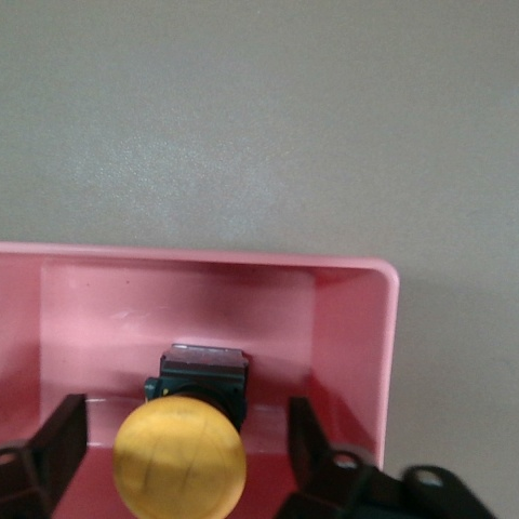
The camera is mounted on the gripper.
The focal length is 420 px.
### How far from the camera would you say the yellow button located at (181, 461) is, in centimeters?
11.5 cm

